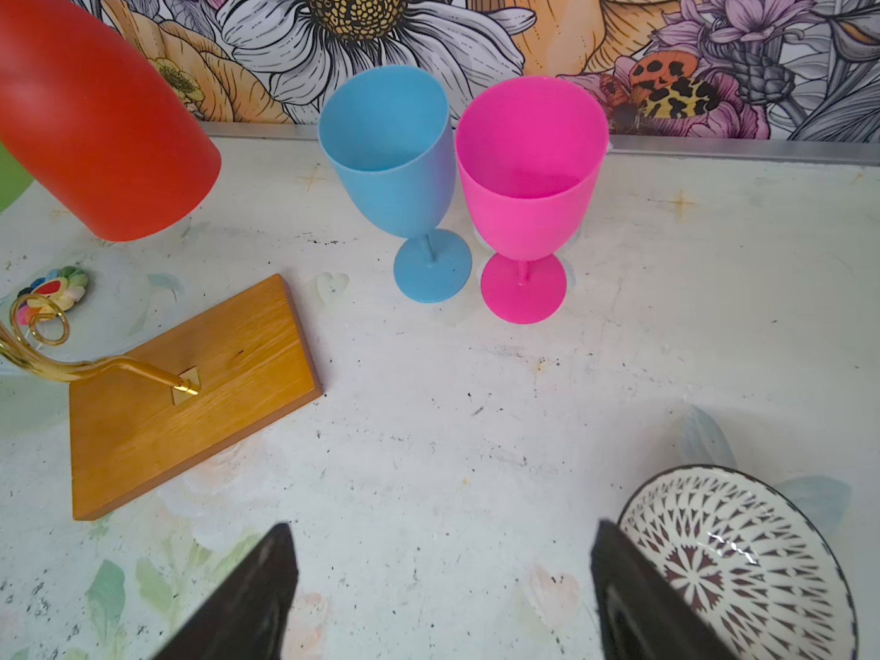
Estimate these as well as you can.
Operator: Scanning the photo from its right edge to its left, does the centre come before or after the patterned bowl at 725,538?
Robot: after
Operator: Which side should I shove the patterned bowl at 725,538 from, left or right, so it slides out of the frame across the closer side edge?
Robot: left
